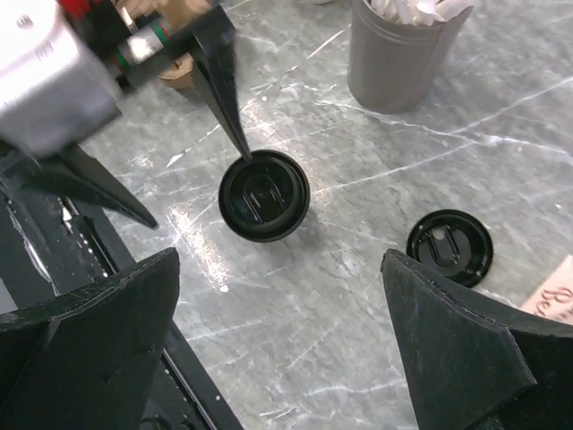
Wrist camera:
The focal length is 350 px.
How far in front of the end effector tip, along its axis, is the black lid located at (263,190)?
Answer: 14.7cm
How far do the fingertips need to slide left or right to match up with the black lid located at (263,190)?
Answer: 2.3cm to the left
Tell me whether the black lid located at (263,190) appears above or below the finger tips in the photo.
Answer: above
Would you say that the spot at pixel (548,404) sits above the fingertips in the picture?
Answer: no
